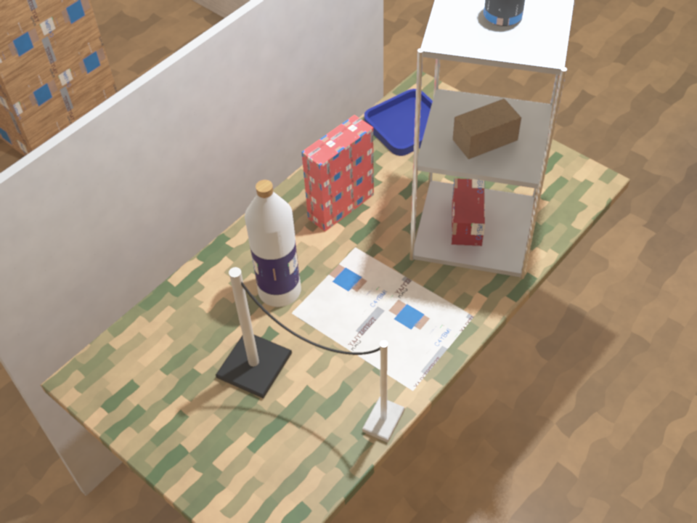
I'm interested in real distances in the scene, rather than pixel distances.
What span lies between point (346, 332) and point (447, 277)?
24.6 cm

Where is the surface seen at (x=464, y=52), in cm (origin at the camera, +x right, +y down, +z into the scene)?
(18.7, -33.6, 147.2)

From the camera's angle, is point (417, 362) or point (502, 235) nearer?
point (417, 362)

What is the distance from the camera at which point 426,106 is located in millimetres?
2188

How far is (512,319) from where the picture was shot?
2.61m

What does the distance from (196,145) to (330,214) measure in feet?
1.05

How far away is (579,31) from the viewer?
3.40 metres

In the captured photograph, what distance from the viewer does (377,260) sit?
6.262ft

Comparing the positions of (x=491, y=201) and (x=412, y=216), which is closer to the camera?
(x=412, y=216)

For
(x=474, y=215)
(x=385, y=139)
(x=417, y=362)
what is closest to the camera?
(x=417, y=362)

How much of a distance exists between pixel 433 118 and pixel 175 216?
0.62 meters

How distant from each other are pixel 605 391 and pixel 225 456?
48.37 inches

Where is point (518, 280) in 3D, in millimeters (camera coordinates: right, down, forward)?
(348, 38, 1867)

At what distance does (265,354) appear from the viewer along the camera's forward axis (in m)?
1.76

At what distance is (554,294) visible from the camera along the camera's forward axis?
2.67m

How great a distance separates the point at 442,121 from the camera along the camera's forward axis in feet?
5.77

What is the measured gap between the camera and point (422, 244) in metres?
1.92
